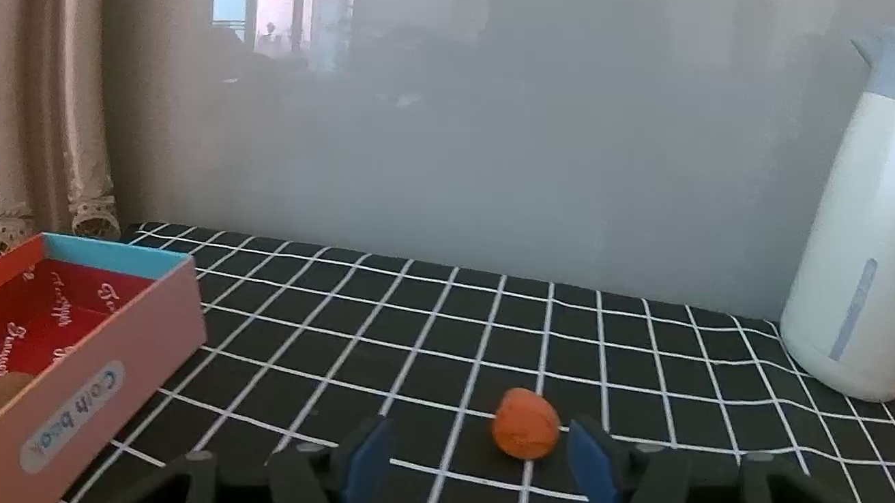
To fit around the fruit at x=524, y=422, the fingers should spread 3cm.
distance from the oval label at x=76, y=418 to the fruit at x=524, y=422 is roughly 21cm
